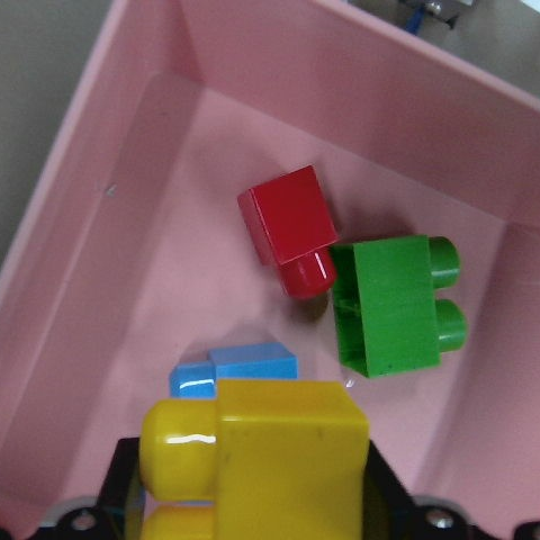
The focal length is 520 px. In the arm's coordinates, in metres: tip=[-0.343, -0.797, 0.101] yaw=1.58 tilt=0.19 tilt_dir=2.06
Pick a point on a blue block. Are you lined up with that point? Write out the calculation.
Blue block: pixel (236, 369)
Spot straight below the gripper: (251, 459)
Gap right in the image: about 0.011 m (as if seen from straight overhead; perspective puts the point's pixel left of the landing spot)
Gap up in the image: about 0.011 m
Image right, in the arm's axes = (cos(yaw), sin(yaw)) = (cos(1.58), sin(1.58)) = (-0.009, 1.000)
Image up, in the arm's axes = (-sin(yaw), cos(yaw)) = (-1.000, -0.009)
Move = gap right * image right + gap up * image up = 0.011 * (-0.009, 1.000) + 0.011 * (-1.000, -0.009) = (-0.011, 0.011) m
Goal = tip + move = (-0.343, -0.797) + (-0.011, 0.011) = (-0.354, -0.786) m
Length of the move = sqrt((-0.011)^2 + 0.011^2) = 0.016 m
Lined up (within 0.02 m)? 0.016 < 0.02, so yes
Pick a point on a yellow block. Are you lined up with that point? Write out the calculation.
Yellow block: pixel (259, 456)
Spot straight below the gripper: (251, 459)
Gap right in the image: about -0.006 m
Gap up in the image: about 0.013 m
Image right, in the arm's axes = (cos(yaw), sin(yaw)) = (cos(1.58), sin(1.58)) = (-0.009, 1.000)
Image up, in the arm's axes = (-sin(yaw), cos(yaw)) = (-1.000, -0.009)
Move = gap right * image right + gap up * image up = -0.006 * (-0.009, 1.000) + 0.013 * (-1.000, -0.009) = (-0.013, -0.006) m
Goal = tip + move = (-0.343, -0.797) + (-0.013, -0.006) = (-0.356, -0.803) m
Length of the move = sqrt((-0.013)^2 + (-0.006)^2) = 0.014 m
Lined up (within 0.02 m)? 0.014 < 0.02, so yes
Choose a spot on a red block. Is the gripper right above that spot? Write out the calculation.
Red block: pixel (289, 225)
Spot straight below the gripper: (251, 459)
Gap right in the image: about 0.037 m
Gap up in the image: about 0.076 m
Image right, in the arm's axes = (cos(yaw), sin(yaw)) = (cos(1.58), sin(1.58)) = (-0.009, 1.000)
Image up, in the arm's axes = (-sin(yaw), cos(yaw)) = (-1.000, -0.009)
Move = gap right * image right + gap up * image up = 0.037 * (-0.009, 1.000) + 0.076 * (-1.000, -0.009) = (-0.076, 0.036) m
Goal = tip + move = (-0.343, -0.797) + (-0.076, 0.036) = (-0.419, -0.761) m
Length of the move = sqrt((-0.076)^2 + 0.036^2) = 0.084 m
Lined up (within 0.02 m)? 0.084 >= 0.02, so no
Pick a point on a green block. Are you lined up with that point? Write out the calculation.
Green block: pixel (394, 305)
Spot straight below the gripper: (251, 459)
Gap right in the image: about 0.084 m
Gap up in the image: about 0.038 m
Image right, in the arm's axes = (cos(yaw), sin(yaw)) = (cos(1.58), sin(1.58)) = (-0.009, 1.000)
Image up, in the arm's axes = (-sin(yaw), cos(yaw)) = (-1.000, -0.009)
Move = gap right * image right + gap up * image up = 0.084 * (-0.009, 1.000) + 0.038 * (-1.000, -0.009) = (-0.039, 0.084) m
Goal = tip + move = (-0.343, -0.797) + (-0.039, 0.084) = (-0.382, -0.713) m
Length of the move = sqrt((-0.039)^2 + 0.084^2) = 0.093 m
Lined up (within 0.02 m)? 0.093 >= 0.02, so no
